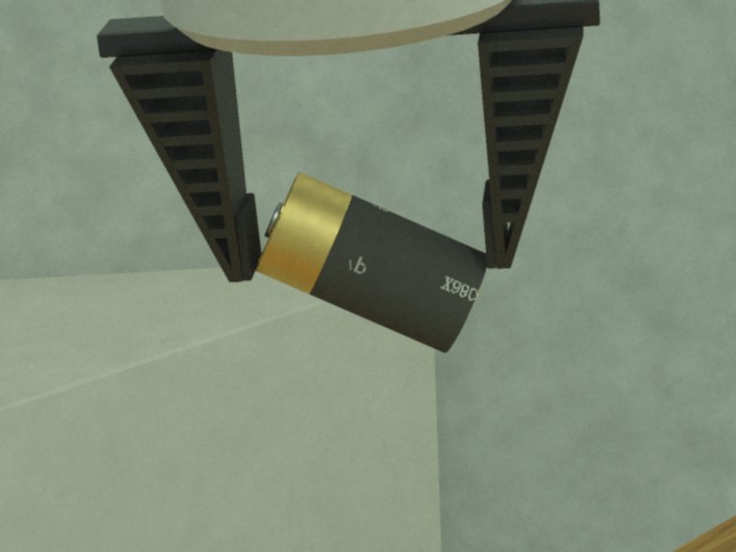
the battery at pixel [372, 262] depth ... 0.49 m.
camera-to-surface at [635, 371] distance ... 2.86 m.
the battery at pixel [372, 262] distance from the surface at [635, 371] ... 2.40 m.
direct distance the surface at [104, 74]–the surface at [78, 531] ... 0.66 m.
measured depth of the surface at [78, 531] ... 2.32 m.
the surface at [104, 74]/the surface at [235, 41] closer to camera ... The surface at [235, 41].
